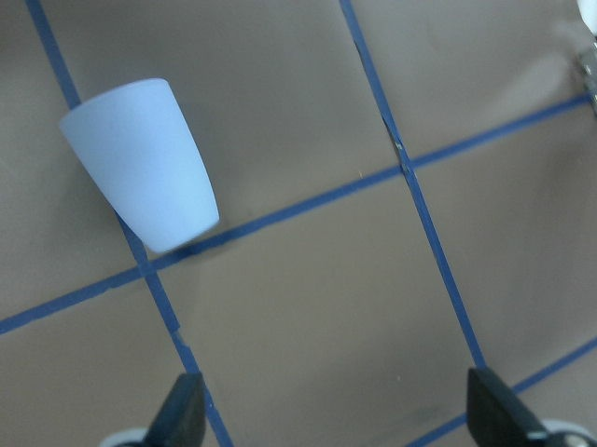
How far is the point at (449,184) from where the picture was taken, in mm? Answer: 401 mm
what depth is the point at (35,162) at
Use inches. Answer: 12.8 in
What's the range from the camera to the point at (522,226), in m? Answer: 0.417 m
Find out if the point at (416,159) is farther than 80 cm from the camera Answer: nope
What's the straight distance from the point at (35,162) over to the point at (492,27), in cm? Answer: 41.6 cm
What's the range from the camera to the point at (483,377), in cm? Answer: 13.6 cm
